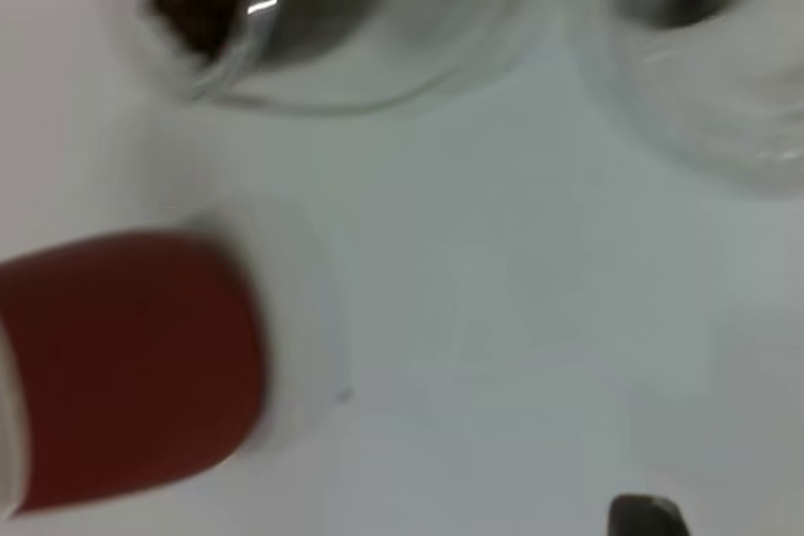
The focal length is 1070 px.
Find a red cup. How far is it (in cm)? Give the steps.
Position in the image: (111, 365)
Edges: (79, 242), (137, 491)
Apparent size = √((137 − 79)² + (491 − 242)²) = 256 px
True size ≈ 8.8 cm
Distance from the camera = focal length × true size ÷ apparent size = 1070 × 8.8 ÷ 256 = 36.8 cm
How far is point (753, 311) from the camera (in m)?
0.233
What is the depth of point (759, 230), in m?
0.229
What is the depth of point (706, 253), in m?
0.240
